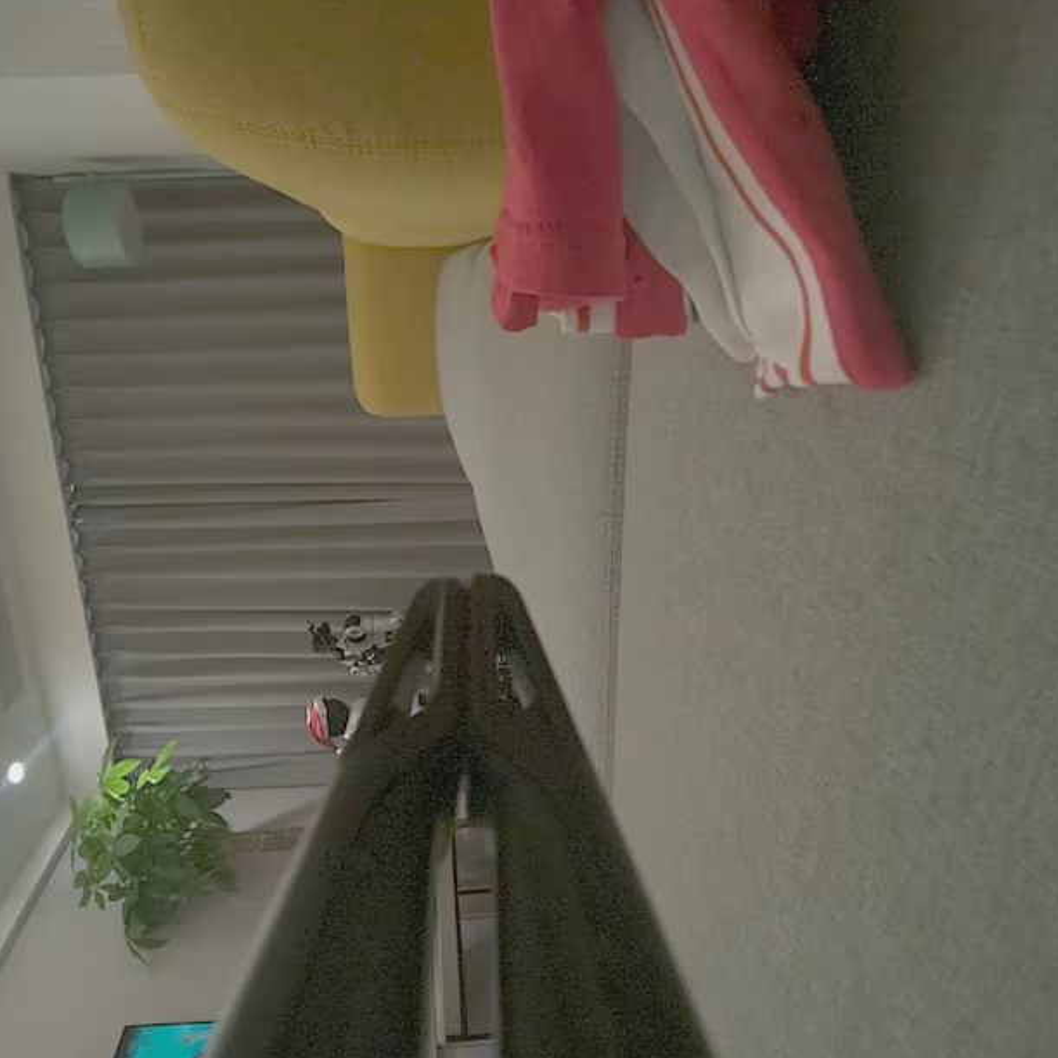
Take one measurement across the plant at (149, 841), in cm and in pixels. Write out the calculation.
Physical span ≈ 69.0 cm
Edge pixels: (82, 899), (213, 786)
Apparent span = √((213 - 82)² + (899 - 786)²) = 173 px
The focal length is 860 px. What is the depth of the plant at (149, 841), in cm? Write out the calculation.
Distance from the camera = focal length · physical span / apparent span = 860 · 69.0 / 173 = 343.0 cm
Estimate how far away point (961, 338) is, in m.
0.171
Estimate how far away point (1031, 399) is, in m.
0.156
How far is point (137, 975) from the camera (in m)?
3.296
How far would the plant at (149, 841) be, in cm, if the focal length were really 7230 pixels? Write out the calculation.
Distance from the camera = focal length · physical span / apparent span = 7230 · 69.0 / 173 = 2883.6 cm
